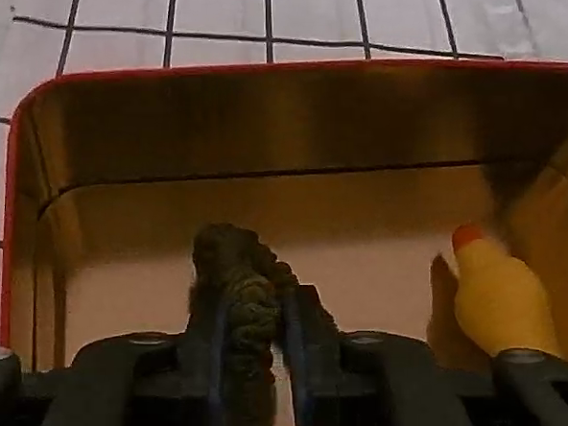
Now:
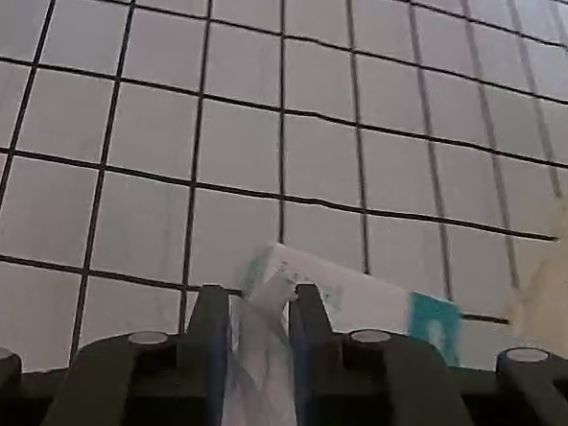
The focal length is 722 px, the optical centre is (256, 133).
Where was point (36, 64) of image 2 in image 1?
out of view
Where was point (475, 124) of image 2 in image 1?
out of view
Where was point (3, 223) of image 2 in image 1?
[457, 29]
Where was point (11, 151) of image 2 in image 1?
out of view
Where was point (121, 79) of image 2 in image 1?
out of view
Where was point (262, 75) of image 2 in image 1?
out of view
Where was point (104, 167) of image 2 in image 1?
out of view
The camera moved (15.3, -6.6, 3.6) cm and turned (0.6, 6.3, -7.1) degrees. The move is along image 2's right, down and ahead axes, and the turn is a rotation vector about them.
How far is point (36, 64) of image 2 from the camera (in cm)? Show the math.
Same point in image 1: out of view, so can't triangulate
Depth by eye ≈ 30.9 cm
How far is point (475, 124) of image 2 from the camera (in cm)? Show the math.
Same point in image 1: out of view, so can't triangulate
Depth by eye ≈ 36.4 cm
